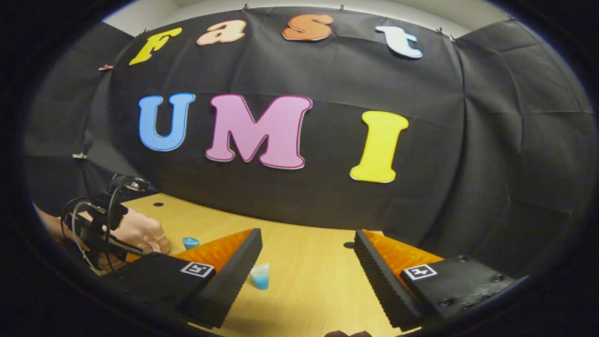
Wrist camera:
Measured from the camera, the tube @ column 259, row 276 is 32.2 centimeters away.
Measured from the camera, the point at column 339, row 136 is 58.7 centimeters away.
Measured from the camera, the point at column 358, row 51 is 50.7 centimeters away.
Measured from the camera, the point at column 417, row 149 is 55.9 centimeters away.
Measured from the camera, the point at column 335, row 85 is 54.9 centimeters away.
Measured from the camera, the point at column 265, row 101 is 58.5 centimeters away.
